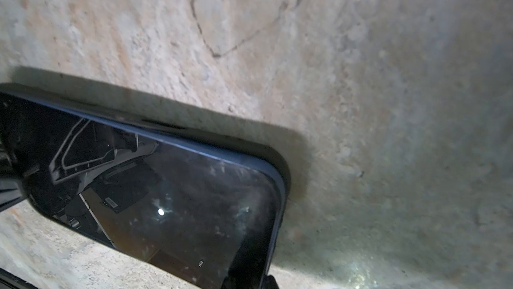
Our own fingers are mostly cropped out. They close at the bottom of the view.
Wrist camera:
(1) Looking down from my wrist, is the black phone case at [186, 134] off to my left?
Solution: Yes
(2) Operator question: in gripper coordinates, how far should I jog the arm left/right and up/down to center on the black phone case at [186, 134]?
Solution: 0.9 inches to the left and 2.4 inches up
